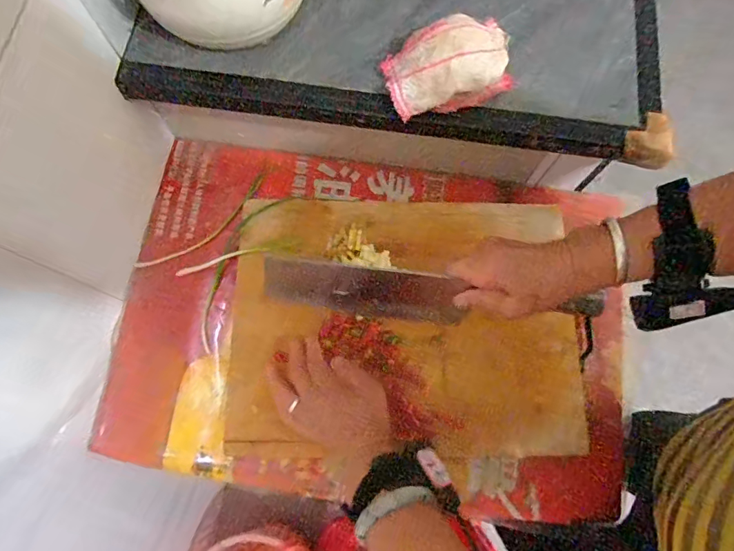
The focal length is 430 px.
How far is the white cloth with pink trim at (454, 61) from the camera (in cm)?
42.6
